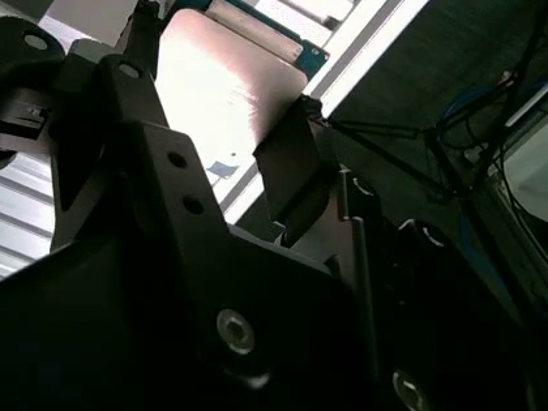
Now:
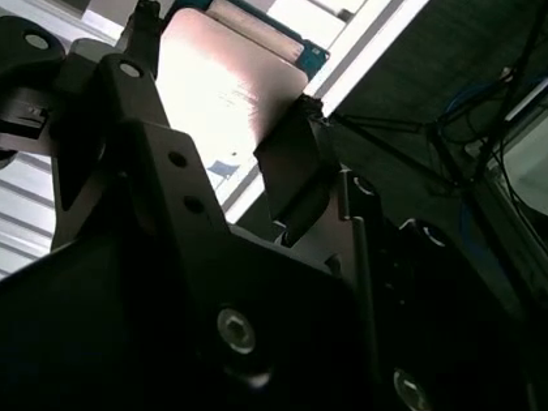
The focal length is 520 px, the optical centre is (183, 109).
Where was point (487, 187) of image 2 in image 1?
[487, 194]
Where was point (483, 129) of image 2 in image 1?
[483, 135]
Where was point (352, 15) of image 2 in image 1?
[340, 22]
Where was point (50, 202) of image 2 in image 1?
[18, 222]
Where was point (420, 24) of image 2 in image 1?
[418, 26]
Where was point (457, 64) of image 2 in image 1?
[456, 68]
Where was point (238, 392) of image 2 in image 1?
on the gripper
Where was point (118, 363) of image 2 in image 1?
on the gripper
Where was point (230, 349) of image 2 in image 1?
on the gripper
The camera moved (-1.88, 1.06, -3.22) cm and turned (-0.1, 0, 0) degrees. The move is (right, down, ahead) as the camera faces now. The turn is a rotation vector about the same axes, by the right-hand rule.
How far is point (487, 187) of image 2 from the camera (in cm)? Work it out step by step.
Match in image 1: (487, 194)
Lens distortion: small
Without the rotation = (487, 194) rotated by (0.1, 0, 0) degrees = (487, 193)
Disparity in y = 193 - 187 = 6 px, too small to triangulate
Depth by eye ~ 107.4 cm
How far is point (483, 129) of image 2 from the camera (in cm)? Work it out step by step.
Match in image 1: (483, 135)
Lens distortion: small
Without the rotation = (483, 135) rotated by (0.1, 0, 0) degrees = (483, 134)
Disparity in y = 134 - 129 = 5 px, too small to triangulate
Depth by eye ~ 131.5 cm
